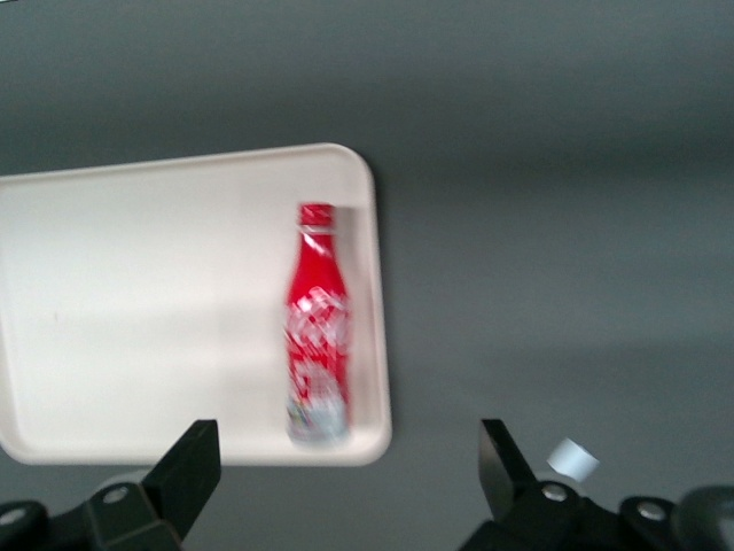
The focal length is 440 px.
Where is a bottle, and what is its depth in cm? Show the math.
Position in the image: (317, 303)
Endpoints: (317, 203), (317, 443)
Apparent size = 443 - 203 = 240 px
Physical size ≈ 19.6 cm
Depth = focal length * physical size / apparent size = 440 * 19.6 / 240 = 35.9 cm
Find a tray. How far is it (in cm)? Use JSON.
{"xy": [146, 270], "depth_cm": 39.9}
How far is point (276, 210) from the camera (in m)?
0.384
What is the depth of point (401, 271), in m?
0.381
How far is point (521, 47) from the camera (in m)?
0.355
